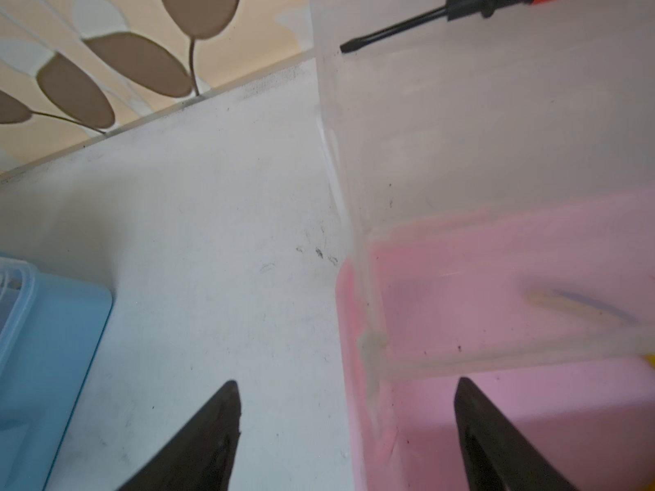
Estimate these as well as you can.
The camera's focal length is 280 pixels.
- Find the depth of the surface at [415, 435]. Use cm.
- Relative to the camera, the surface at [415, 435] sits at a depth of 17.5 cm.
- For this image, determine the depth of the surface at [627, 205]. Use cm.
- Relative to the camera, the surface at [627, 205] sits at a depth of 17.7 cm.
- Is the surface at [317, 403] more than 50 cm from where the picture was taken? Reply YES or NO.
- NO.
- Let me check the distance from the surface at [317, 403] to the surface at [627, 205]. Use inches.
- The surface at [317, 403] and the surface at [627, 205] sit about 9.7 in from each other.
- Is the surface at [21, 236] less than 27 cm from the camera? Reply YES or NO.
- NO.
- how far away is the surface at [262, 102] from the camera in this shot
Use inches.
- In this image, the depth of the surface at [262, 102] is roughly 12.3 in.
